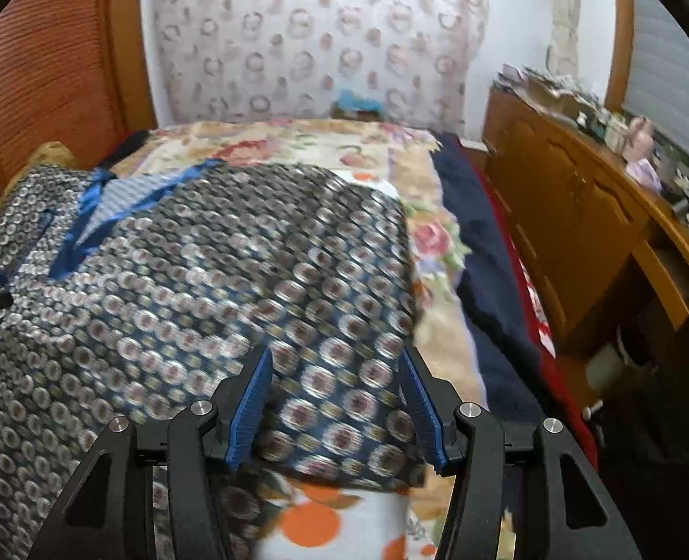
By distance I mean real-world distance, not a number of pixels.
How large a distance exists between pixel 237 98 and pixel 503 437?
224.3 centimetres

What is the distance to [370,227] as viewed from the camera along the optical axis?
23.5 centimetres

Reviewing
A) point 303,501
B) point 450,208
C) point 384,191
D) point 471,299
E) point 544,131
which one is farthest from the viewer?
point 544,131

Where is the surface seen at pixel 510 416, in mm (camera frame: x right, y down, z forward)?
(258, 211, 366)

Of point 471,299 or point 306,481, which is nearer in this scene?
point 306,481

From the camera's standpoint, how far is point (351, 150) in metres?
1.03

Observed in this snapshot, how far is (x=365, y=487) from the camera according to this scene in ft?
0.37

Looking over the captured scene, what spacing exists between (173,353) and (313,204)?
16.4 cm

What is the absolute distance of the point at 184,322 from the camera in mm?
166

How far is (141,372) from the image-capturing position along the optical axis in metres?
0.14

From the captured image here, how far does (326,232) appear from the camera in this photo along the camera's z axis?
224 mm

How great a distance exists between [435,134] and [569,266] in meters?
0.84

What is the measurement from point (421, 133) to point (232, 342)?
1.32 meters

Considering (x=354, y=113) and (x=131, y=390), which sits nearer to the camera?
(x=131, y=390)

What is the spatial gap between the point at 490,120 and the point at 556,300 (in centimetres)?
133.1

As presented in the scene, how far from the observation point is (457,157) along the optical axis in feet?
3.41

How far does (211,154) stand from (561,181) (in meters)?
1.48

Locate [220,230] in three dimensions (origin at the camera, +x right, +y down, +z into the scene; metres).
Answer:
(-0.102, -0.041, 0.226)

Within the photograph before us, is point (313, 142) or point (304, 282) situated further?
point (313, 142)

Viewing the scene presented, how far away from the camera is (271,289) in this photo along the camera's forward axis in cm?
18.3

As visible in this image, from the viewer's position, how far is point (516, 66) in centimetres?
135.5

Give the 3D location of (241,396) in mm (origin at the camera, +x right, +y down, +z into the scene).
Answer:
(-32, 36, 83)

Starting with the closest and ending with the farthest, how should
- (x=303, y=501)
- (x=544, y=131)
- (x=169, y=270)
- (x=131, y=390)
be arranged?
(x=303, y=501), (x=131, y=390), (x=169, y=270), (x=544, y=131)
